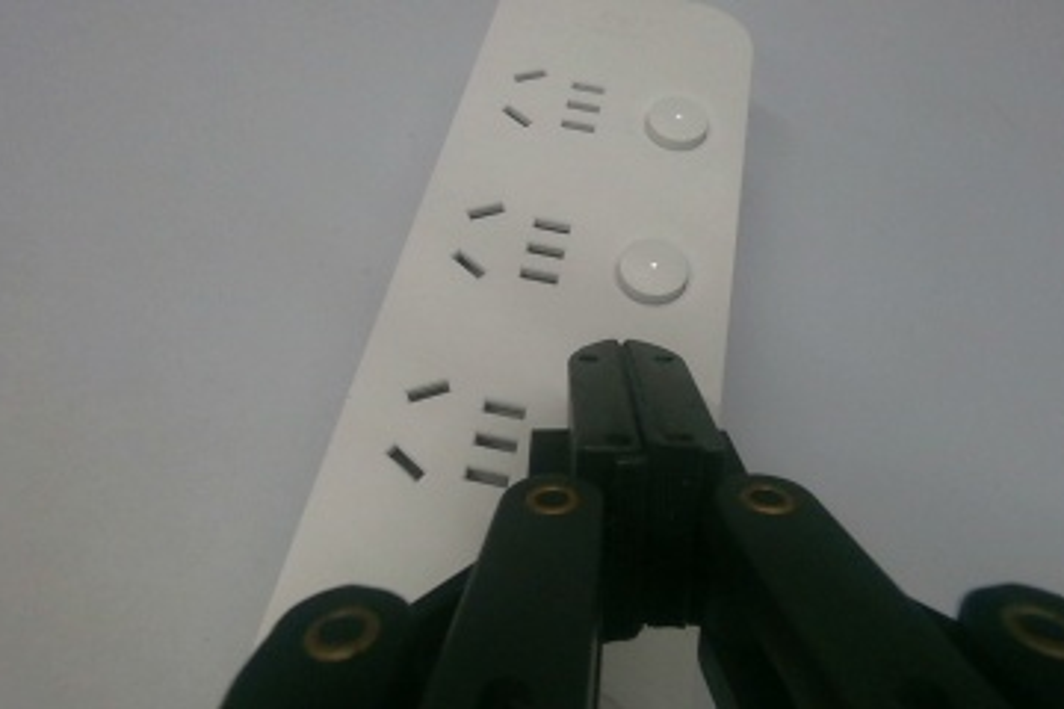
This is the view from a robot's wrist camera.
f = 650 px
the round button seen at (654, 270), width -> About 1.4 cm.
Compute the norm of the vector from the power strip seen at (568, 255) to the round button seen at (654, 270). -> About 1.7 cm.
What depth would a depth sensor at the camera report for the round button seen at (654, 270)? -> About 12.8 cm.
